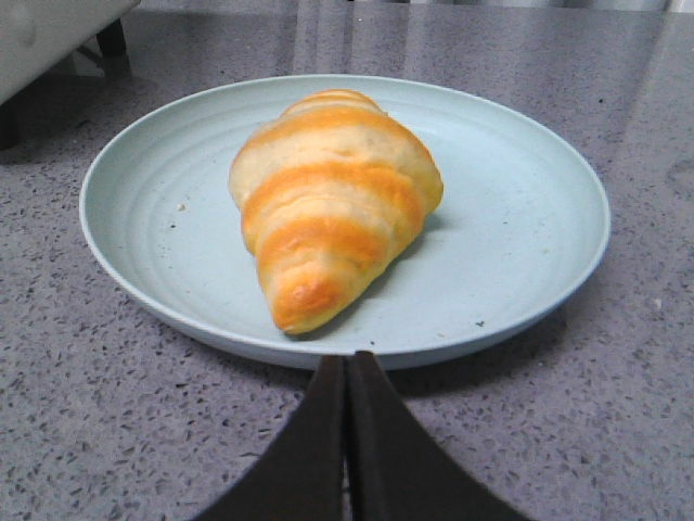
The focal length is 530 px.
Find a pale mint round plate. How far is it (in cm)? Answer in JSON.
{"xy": [522, 249], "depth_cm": 21.6}
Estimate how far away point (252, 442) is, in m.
0.150
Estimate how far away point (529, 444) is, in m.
0.151
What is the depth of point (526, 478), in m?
0.144
